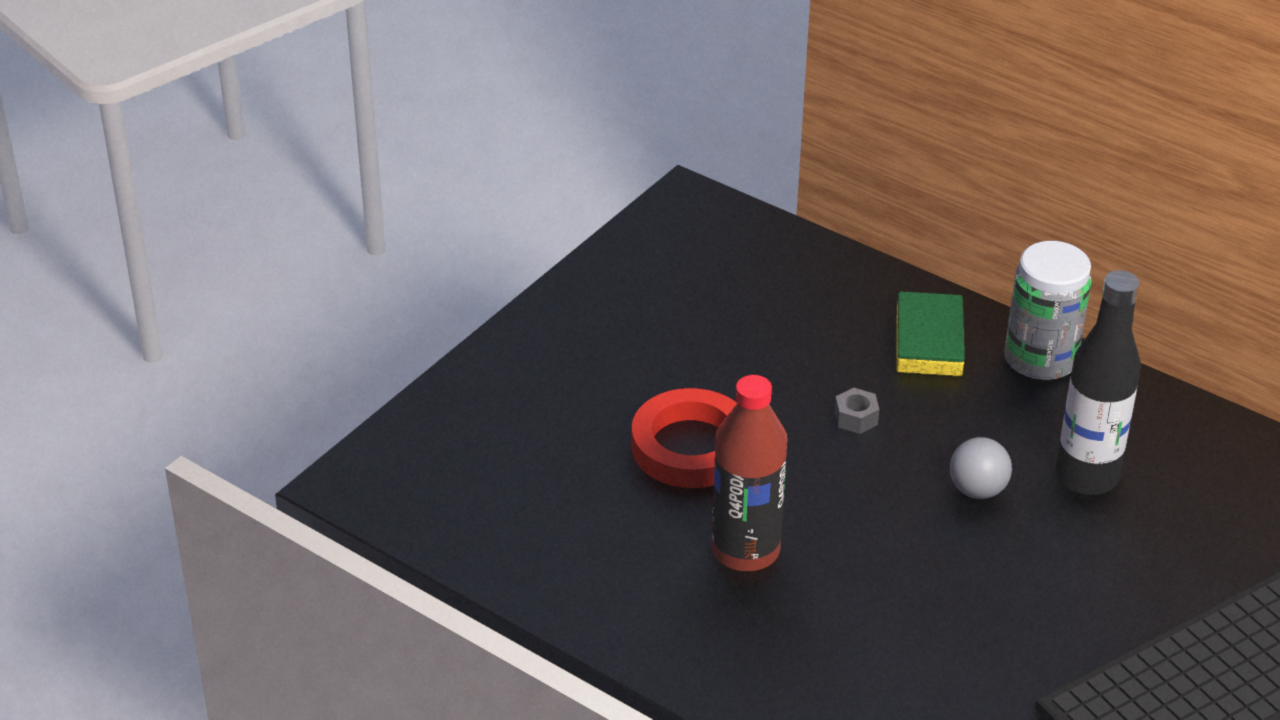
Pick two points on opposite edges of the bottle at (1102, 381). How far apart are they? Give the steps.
Real size: about 5.8 cm
Edge pixels: (1071, 376), (1136, 388)
Size in pixels = sqrt((1136 - 1071)^2 + (388 - 376)^2) = 66 px
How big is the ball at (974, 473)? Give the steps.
Real size: about 5.6 cm
Edge pixels: (959, 489), (1002, 446)
Size in pixels = sqrt((1002 - 959)^2 + (489 - 446)^2) = 61 px
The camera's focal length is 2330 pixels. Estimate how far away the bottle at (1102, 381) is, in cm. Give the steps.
Distance from the camera = focal length * real size / size in pixels = 2330 * 5.8 / 66 = 204.8 cm
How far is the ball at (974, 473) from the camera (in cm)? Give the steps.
Distance from the camera = focal length * real size / size in pixels = 2330 * 5.6 / 61 = 213.9 cm
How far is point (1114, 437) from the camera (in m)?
2.127
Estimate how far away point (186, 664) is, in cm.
282.2
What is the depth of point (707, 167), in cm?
360.5
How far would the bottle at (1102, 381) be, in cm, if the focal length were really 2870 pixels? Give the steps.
Distance from the camera = focal length * real size / size in pixels = 2870 * 5.8 / 66 = 252.2 cm
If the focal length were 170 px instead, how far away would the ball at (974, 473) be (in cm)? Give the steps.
Distance from the camera = focal length * real size / size in pixels = 170 * 5.6 / 61 = 15.6 cm
